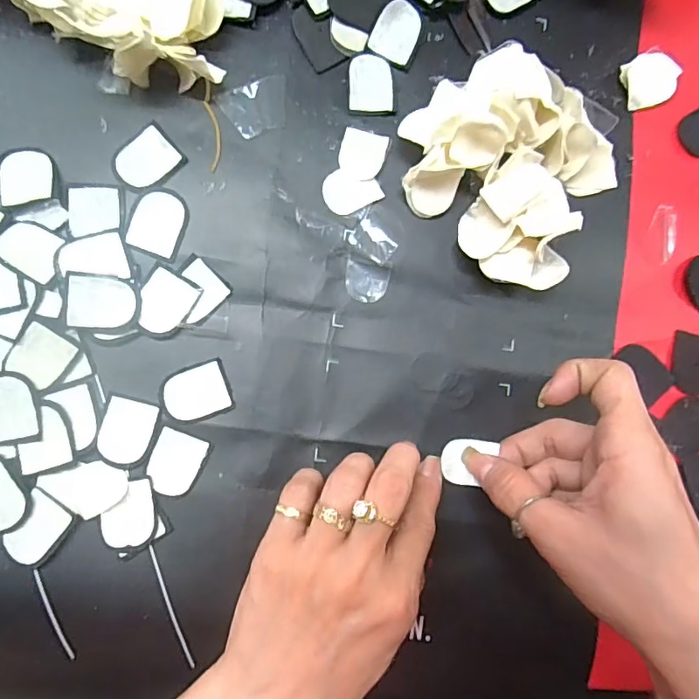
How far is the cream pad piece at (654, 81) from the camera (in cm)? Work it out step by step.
Edges: (619, 72), (682, 72)
Physical size: about 3.7 cm
Size in pixels = 682 - 619 = 63 px
Focal length: about 500 px
Distance = focal length * physical size / size in pixels = 500 * 3.7 / 63 = 29.4 cm
